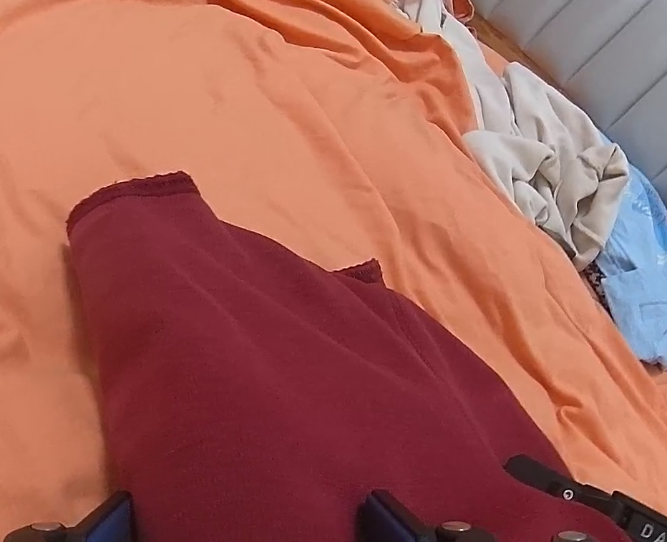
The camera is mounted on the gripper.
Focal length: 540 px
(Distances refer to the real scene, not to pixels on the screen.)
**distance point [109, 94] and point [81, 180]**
About 105mm.

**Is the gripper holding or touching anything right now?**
Its fingers are at or just above a dark red garment, but it isn't clear whether they are gripping it.

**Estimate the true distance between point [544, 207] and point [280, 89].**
About 404mm.

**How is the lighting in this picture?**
Fairly even and soft, indoors

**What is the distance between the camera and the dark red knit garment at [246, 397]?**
About 153mm.

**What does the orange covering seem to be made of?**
Soft, wrinkled fabric

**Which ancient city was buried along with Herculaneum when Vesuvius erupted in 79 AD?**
Pompeii was buried along with Herculaneum in that eruption.

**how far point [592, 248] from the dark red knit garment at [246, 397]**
About 676mm.

